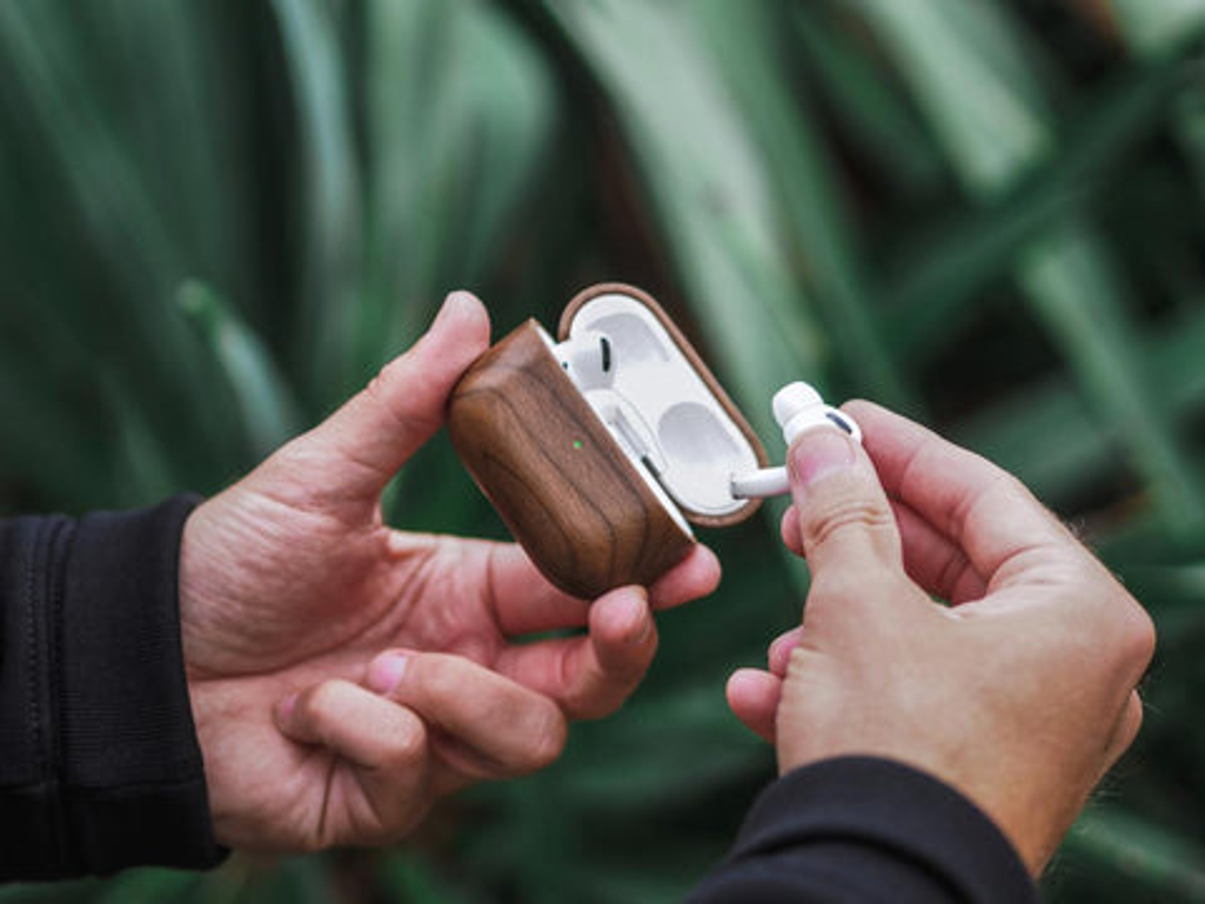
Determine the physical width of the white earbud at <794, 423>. 1.9cm
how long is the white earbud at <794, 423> 2.6cm
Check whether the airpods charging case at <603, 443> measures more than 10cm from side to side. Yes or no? no
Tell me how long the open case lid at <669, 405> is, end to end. 6.2cm
